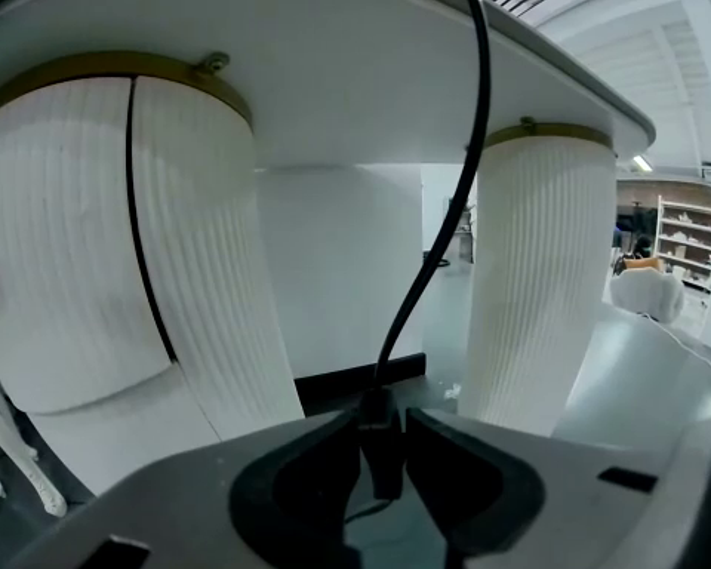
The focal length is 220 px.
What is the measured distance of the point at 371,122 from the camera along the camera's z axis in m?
0.322

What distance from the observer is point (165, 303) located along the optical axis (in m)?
0.141

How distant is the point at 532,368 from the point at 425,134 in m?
0.488

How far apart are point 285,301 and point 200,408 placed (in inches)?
19.19

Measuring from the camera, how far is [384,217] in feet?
2.143

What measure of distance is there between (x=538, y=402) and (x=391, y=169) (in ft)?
2.320

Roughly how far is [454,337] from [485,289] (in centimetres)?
76.6

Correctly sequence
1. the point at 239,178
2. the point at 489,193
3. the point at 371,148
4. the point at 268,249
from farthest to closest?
the point at 268,249 > the point at 371,148 > the point at 489,193 > the point at 239,178

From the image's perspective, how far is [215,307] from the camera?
0.616 ft

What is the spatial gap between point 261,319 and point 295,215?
407 mm

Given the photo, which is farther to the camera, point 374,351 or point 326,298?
point 374,351

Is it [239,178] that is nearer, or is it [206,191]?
[206,191]

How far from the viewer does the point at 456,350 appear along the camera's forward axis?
3.132 feet

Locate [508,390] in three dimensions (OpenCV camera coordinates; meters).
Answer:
(0.312, 0.215, 0.367)

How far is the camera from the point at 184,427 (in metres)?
0.150

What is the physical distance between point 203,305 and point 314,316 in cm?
50.4

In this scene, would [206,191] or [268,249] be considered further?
[268,249]

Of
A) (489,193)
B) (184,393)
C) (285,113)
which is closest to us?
(184,393)

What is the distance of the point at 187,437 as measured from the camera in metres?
0.151

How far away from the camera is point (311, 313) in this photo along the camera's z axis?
2.195ft

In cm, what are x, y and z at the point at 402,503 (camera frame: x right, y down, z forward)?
(9.4, 47.8, 35.5)

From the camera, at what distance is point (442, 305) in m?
1.532

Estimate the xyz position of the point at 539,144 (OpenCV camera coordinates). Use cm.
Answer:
(27.9, -22.5, 25.3)
